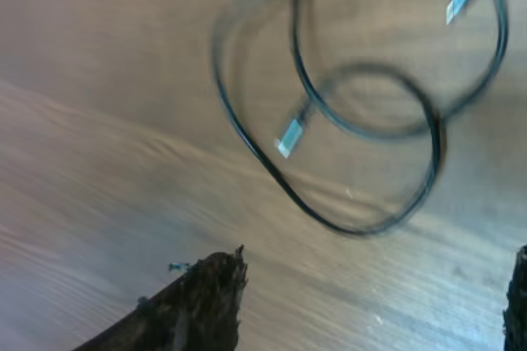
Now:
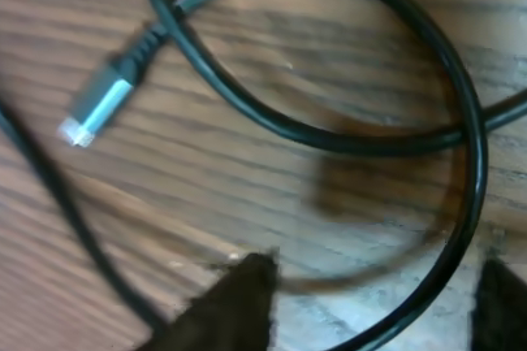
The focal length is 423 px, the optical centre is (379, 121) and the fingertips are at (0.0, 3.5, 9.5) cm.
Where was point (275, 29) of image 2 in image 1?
[356, 99]
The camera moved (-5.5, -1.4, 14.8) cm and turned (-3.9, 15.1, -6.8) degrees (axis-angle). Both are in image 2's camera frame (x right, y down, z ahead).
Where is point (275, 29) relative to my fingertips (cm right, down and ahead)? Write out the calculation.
Match in image 1: (356, 99)
Lens distortion: small
Corrected for the turn = (356, 99) rotated by (3.9, -15.1, 6.8) degrees = (244, 58)
Disparity in x = 244 − 275 = -31 px
Pixels from centre = 244 − 379 = -135 px
Depth = (focal length × move right − pixels from centre × move ahead) ÷ disparity = (423 × (-5.5) − (-135) × 14.8) ÷ (-31) = (-2326.5 − (-1998)) ÷ (-31) = -328.5 ÷ (-31) = 10.6 cm
Right of the camera = (x − centre x) × depth ÷ focal length = (275 − 379) × 10.6 ÷ 423 = -2.6 cm
Down from the camera = (y − centre y) × depth ÷ focal length = (29 − 121) × 10.6 ÷ 423 = -2.3 cm
From the fingertips = (right, down, depth) − fingertips = (-2.6, -2.3, 10.6) − (0.0, 3.5, 9.5) = (-2.6, -5.8, 1.1) cm
Between the fingers? no
